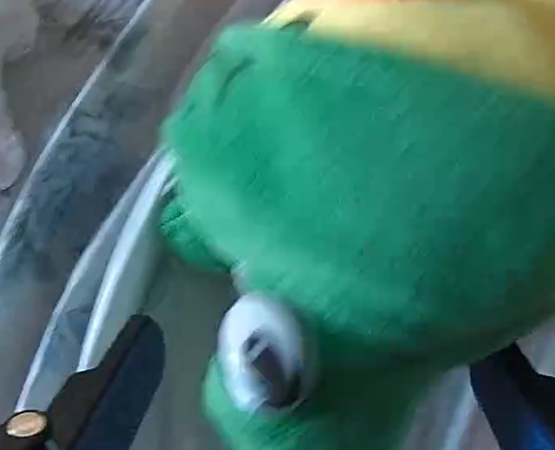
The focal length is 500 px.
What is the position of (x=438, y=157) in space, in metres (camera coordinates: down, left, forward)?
(-0.010, -0.024, 0.072)

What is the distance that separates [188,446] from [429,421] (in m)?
0.080

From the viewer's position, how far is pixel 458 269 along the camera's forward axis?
0.068m

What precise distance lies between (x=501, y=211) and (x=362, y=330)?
0.089 feet

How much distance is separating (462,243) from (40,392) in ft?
0.516

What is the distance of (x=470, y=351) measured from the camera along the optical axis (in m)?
0.076

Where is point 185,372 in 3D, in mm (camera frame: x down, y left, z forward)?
(50, 31, 162)

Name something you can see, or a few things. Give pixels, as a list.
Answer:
- duck plush [416,166]

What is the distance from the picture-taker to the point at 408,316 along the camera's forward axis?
7.0 cm

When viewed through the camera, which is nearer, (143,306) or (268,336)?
(268,336)

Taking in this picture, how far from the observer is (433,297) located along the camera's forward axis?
0.227ft

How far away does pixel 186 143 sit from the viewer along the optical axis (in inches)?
3.65

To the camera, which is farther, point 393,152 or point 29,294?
point 29,294

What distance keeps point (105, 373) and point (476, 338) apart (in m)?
0.068

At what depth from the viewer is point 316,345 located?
7.7 centimetres

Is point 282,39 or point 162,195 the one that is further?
point 162,195

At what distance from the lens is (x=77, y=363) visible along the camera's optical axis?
16.4 cm

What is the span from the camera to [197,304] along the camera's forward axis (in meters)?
0.169
